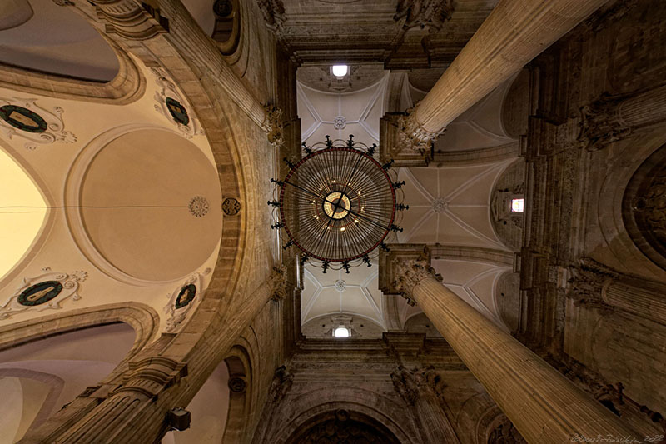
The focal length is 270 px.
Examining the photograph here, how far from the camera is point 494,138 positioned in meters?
10.9

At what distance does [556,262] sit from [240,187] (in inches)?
386

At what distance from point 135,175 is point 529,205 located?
12674 mm

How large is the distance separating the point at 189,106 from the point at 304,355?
884 centimetres

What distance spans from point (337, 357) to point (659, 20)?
12597 mm

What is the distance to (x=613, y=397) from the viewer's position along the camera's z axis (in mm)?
6258

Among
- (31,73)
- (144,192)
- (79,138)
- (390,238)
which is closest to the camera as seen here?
(31,73)

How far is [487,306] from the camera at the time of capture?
41.0 ft

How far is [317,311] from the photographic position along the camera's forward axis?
1528cm

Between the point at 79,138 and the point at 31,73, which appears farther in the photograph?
the point at 79,138

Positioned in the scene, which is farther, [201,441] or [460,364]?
[460,364]

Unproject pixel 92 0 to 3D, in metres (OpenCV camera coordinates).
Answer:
(-2.98, -2.75, 3.34)

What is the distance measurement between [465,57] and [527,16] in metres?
1.39

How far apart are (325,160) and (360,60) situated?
484 cm

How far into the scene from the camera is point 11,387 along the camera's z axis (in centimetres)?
736

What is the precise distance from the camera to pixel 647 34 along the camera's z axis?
6.33m

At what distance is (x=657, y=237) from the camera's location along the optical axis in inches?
271

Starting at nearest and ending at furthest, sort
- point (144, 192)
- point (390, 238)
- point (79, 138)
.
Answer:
point (79, 138), point (144, 192), point (390, 238)

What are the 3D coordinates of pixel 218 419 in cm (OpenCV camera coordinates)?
(-305, 526, 716)

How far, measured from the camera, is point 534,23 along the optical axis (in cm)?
392

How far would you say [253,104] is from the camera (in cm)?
660

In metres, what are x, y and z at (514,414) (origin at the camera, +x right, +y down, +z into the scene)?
(2.46, 2.60, 3.64)

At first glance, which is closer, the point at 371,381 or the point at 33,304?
the point at 33,304
